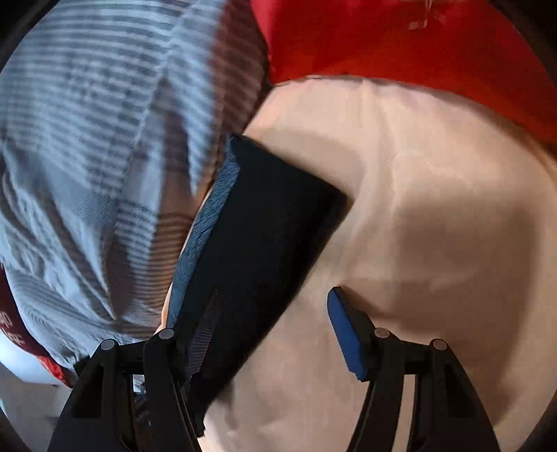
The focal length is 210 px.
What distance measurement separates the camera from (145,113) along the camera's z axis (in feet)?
0.53

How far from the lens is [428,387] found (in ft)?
0.13

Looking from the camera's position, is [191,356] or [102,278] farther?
[102,278]

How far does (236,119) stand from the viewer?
0.22m

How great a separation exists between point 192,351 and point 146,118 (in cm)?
21.6

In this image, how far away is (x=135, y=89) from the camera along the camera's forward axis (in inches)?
5.70

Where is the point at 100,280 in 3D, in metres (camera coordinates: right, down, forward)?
(-0.283, 0.071, 0.259)

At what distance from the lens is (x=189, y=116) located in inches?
7.27

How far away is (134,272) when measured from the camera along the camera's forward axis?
0.937 feet

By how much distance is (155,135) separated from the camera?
0.18 m

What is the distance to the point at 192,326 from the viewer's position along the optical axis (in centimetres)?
7.4

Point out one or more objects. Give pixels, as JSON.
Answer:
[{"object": "red cloth", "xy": [400, 38]}, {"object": "peach sheet", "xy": [435, 226]}, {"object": "pants", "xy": [258, 236]}]

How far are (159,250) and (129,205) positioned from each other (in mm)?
91

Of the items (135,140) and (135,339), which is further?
(135,339)

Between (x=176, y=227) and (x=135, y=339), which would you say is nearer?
(x=176, y=227)

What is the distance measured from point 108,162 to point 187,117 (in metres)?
0.10

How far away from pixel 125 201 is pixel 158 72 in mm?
153

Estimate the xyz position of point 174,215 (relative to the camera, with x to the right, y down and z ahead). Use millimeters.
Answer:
(-130, -28, 259)
